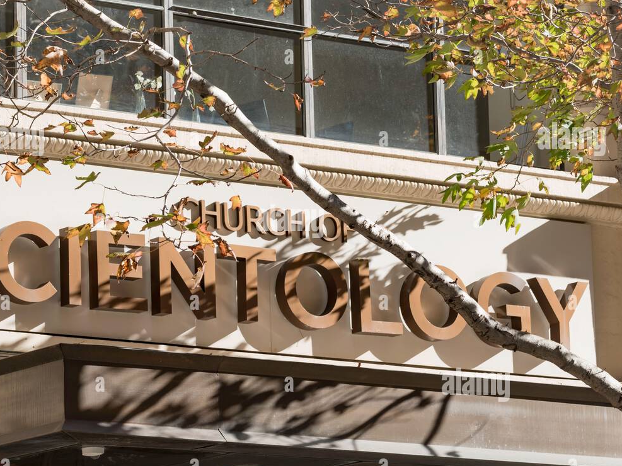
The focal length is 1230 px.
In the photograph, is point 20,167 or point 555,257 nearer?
point 20,167

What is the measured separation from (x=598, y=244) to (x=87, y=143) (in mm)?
5699

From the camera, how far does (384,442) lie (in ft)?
30.9

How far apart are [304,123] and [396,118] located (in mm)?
1107

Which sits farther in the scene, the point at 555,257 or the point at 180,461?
the point at 555,257

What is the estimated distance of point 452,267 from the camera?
12.2m

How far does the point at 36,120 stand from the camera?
33.5 feet

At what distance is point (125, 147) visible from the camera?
32.1 ft

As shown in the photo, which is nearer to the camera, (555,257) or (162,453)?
(162,453)

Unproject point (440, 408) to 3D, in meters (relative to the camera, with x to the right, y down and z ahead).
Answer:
(1.02, 1.39, 9.73)

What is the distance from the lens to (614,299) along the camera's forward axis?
1310 cm

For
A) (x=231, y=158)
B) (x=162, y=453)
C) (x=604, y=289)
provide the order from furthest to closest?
(x=604, y=289)
(x=231, y=158)
(x=162, y=453)

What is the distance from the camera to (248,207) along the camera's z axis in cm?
1108

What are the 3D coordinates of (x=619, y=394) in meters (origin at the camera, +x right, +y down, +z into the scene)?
(1.97, 1.03, 7.88)

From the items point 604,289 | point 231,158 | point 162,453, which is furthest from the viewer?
point 604,289

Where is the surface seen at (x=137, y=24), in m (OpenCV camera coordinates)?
(-1.60, -1.92, 11.31)

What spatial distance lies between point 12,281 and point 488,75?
14.0 ft

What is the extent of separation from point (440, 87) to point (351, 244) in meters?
2.22

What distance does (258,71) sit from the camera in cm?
1169

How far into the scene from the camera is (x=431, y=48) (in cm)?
900

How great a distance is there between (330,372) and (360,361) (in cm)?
219

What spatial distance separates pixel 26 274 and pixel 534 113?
6002 mm

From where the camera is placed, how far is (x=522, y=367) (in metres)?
12.3
